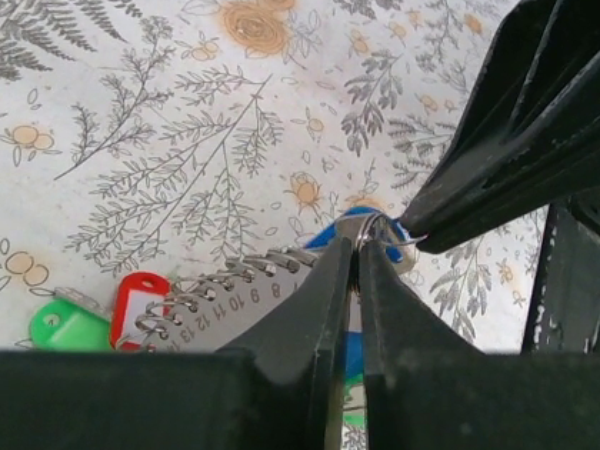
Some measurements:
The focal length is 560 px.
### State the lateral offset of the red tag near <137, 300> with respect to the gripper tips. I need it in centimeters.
left 8.7

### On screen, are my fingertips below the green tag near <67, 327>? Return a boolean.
False

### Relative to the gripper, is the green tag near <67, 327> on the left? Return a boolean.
True

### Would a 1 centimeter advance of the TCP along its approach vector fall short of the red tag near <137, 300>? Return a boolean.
True

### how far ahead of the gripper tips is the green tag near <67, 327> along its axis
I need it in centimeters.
1.0

